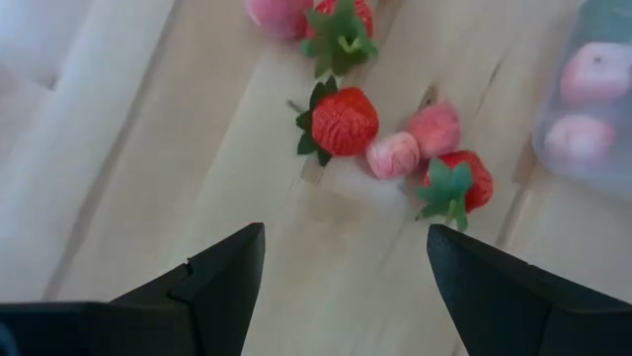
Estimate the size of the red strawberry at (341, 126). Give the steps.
Actual span: about 3.0 cm
Edges: (320, 144), (370, 104)
Span in the image = sqrt((370 - 320)^2 + (144 - 104)^2) = 64 px
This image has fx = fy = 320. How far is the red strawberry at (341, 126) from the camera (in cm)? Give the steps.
Depth = focal length * actual span / span in the image = 320 * 3.0 / 64 = 15.0 cm
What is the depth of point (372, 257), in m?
0.172
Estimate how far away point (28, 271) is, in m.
0.160
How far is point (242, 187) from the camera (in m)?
0.167
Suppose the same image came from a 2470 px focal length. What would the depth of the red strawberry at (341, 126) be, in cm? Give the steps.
Depth = focal length * actual span / span in the image = 2470 * 3.0 / 64 = 115.8 cm
